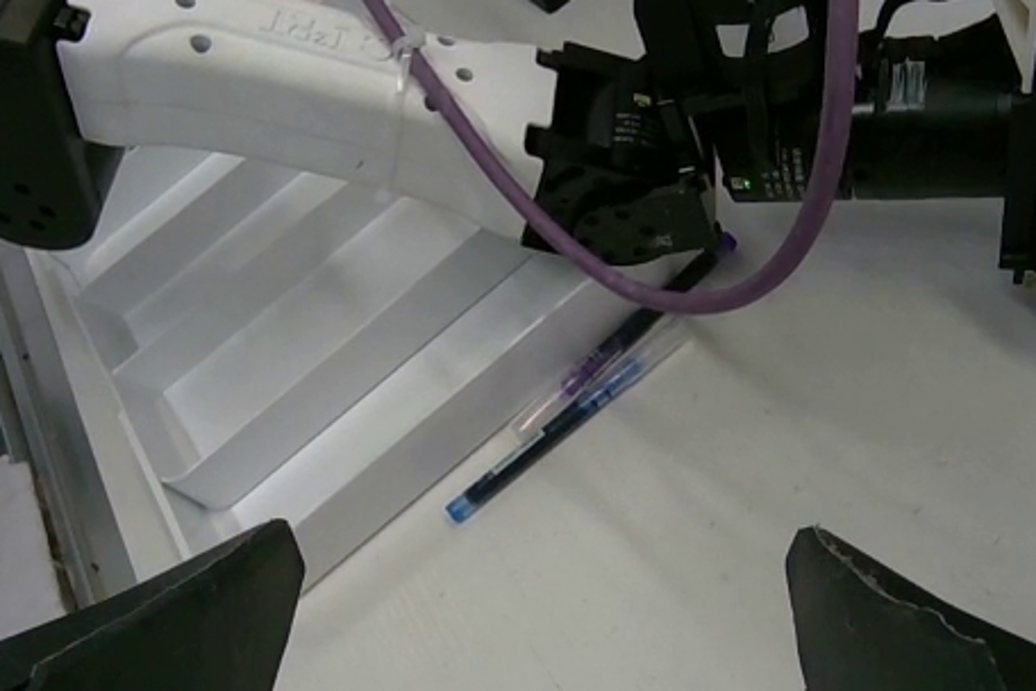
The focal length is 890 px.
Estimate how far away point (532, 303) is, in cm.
45.7
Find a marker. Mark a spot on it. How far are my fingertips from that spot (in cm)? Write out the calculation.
Where the fingertips would meet: pixel (542, 549), depth ~ 14.9 cm
Marker: pixel (653, 351), depth ~ 42.2 cm
Forward = object depth - fingertip depth = 42.2 - 14.9 = 27.3 cm
Right of the fingertips ~ 4.1 cm
Down from the fingertips ~ -6.3 cm
Total distance = sqrt(forward**2 + right**2 + down**2) = sqrt(27.3**2 + 4.1**2 + (-6.3)**2) = 28.3 cm
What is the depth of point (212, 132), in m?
0.35
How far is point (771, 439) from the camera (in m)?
0.38
